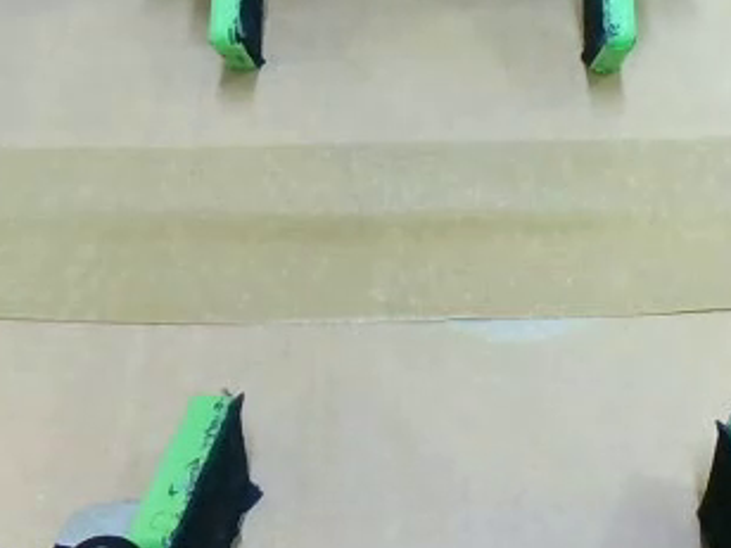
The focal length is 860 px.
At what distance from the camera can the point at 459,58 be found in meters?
0.21

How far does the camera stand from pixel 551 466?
0.16 m

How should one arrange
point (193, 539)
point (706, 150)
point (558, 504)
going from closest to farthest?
point (193, 539) → point (558, 504) → point (706, 150)

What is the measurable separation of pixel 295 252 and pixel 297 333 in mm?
19

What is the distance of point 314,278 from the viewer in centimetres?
18.0

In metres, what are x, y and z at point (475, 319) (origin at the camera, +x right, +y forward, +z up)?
(0.022, 0.173, -0.009)

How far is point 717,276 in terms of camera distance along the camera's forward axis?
0.17m

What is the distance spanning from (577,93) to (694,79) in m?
0.03

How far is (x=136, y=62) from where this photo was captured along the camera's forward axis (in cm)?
21.6

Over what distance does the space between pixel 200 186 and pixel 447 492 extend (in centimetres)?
8.9

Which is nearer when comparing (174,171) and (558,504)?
(558,504)

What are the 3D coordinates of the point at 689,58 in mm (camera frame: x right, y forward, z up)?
(85, 211, 56)

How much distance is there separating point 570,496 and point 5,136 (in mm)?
158

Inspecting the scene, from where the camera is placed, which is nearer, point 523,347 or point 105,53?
point 523,347

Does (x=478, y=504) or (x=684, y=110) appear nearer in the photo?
(x=478, y=504)

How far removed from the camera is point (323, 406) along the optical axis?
0.17m

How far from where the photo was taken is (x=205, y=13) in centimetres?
22.6

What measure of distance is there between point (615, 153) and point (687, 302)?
0.138 feet

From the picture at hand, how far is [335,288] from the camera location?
0.18 meters

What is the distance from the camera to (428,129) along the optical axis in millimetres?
201

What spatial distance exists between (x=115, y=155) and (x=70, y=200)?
1.6 centimetres

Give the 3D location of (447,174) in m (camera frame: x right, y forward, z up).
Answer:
(0.018, 0.194, 0.023)

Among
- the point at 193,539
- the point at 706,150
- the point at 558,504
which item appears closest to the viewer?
the point at 193,539
